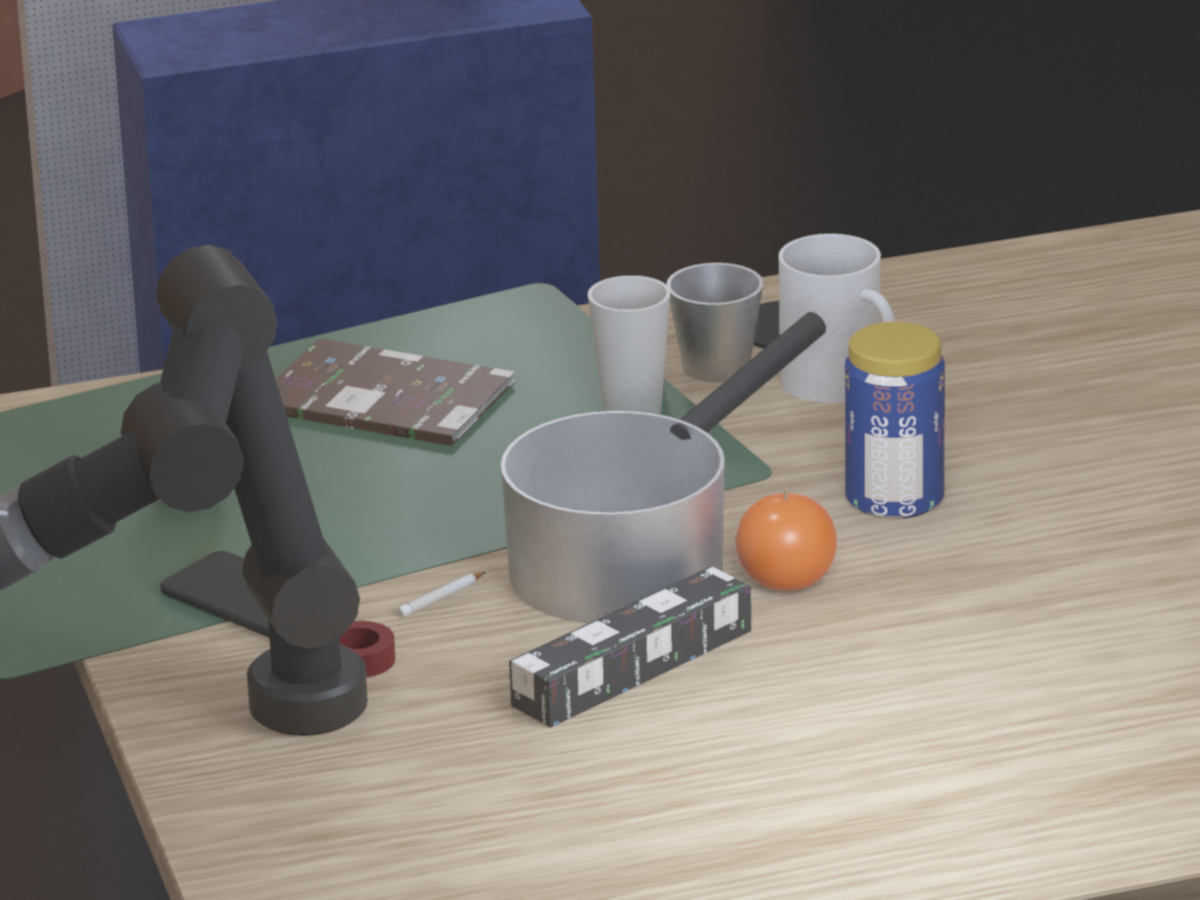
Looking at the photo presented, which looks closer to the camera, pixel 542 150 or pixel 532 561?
pixel 532 561

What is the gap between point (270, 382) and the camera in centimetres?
334.9

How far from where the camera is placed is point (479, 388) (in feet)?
12.898

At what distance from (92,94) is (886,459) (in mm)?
2121

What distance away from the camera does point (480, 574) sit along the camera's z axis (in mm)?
3660

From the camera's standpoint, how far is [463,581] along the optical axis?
364.7 cm

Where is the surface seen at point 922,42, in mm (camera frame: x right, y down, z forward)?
(477, -603, 7047)

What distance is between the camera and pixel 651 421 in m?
3.693

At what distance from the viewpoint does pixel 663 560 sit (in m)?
3.578

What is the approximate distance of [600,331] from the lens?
384.2 cm

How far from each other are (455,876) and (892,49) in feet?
12.724

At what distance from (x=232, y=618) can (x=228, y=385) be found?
0.366 meters

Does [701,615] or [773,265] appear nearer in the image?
[701,615]

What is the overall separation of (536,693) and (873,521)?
1.292 ft

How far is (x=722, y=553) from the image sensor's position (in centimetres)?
365.1

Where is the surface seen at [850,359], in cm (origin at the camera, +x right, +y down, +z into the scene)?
(19.4, -7.0, 369.6)

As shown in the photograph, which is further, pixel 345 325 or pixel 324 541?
pixel 345 325
